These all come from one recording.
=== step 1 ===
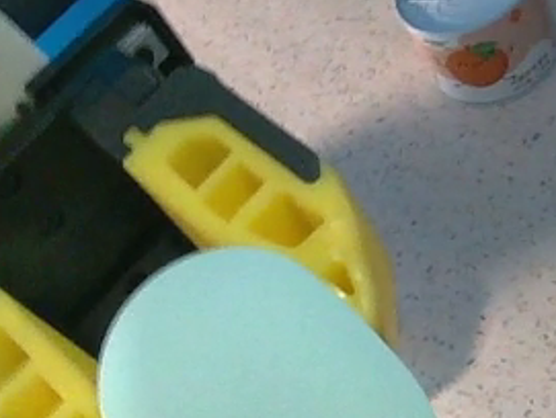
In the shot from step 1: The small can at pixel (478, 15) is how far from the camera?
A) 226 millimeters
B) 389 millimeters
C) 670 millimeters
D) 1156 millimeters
B)

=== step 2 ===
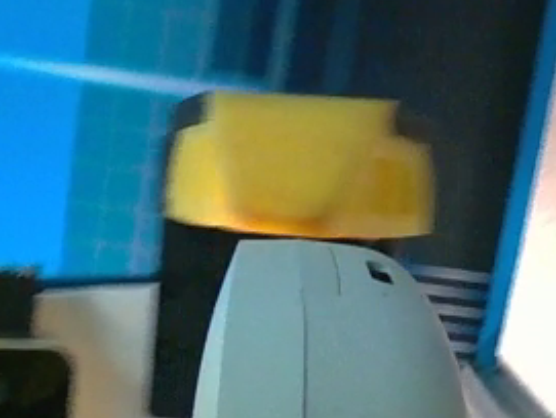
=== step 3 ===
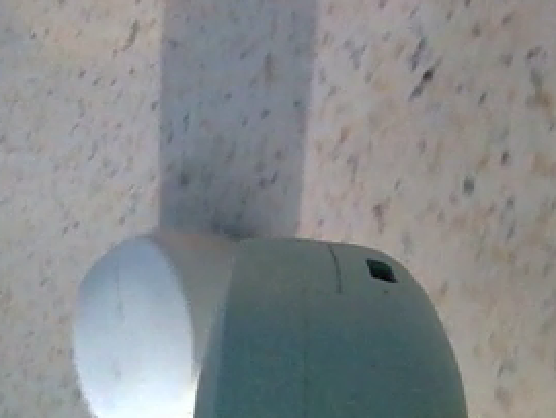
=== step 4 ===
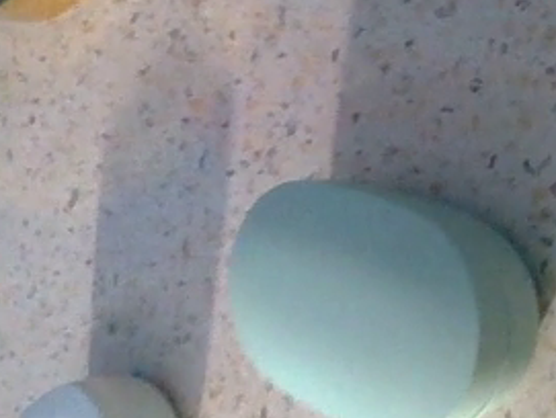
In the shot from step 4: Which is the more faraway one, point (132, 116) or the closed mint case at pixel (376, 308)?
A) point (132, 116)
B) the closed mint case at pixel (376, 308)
A)

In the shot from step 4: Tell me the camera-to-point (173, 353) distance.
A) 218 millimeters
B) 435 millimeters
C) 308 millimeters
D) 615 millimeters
A)

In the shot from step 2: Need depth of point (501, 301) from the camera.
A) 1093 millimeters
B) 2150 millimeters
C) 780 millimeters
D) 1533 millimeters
C)

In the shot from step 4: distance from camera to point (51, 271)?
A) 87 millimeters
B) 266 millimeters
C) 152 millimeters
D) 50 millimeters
B)

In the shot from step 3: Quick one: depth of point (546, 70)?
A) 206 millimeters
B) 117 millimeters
B)

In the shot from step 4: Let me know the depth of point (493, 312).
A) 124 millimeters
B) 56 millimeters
A)

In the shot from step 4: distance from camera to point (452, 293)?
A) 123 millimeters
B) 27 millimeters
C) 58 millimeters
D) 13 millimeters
A)

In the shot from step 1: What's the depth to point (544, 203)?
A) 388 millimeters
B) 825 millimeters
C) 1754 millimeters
A)

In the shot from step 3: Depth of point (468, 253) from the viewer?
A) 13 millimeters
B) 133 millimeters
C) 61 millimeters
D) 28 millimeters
B)

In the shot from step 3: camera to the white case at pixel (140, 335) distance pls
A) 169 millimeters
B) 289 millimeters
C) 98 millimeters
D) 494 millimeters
A)

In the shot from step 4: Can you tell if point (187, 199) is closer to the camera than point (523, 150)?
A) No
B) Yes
A)

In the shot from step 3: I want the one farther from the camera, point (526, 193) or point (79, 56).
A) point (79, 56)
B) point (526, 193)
A)

